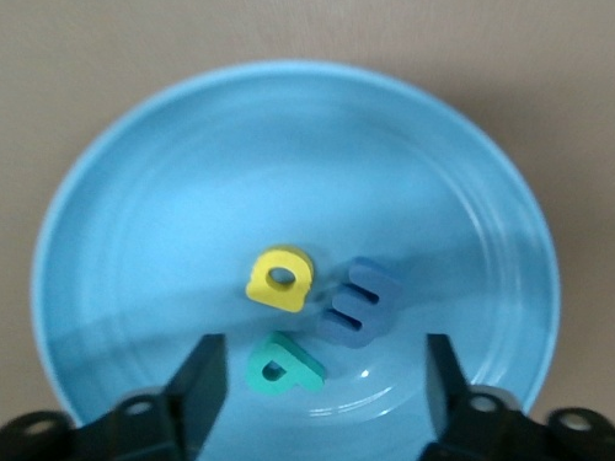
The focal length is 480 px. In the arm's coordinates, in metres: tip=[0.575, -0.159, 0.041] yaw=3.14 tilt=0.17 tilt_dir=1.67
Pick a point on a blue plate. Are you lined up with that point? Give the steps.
Blue plate: pixel (144, 194)
Spot straight below the gripper: (329, 301)
Error right in the picture ≈ -0.068 m
Error up in the picture ≈ 0.050 m
Picture right, in the arm's axes = (cos(yaw), sin(yaw)) = (cos(3.14), sin(3.14)) = (-1.000, 0.002)
Picture up, in the arm's axes = (-sin(yaw), cos(yaw)) = (-0.002, -1.000)
Move = error right × picture right + error up × picture up = -0.068 × (-1.000, 0.002) + 0.050 × (-0.002, -1.000) = (0.068, -0.050) m
Goal = tip + move = (0.575, -0.159) + (0.068, -0.050) = (0.643, -0.209) m
Distance to move = √(0.068² + (-0.050)²) = 0.084 m
Lined up (within 0.02 m)? 0.084 ≥ 0.02, so no
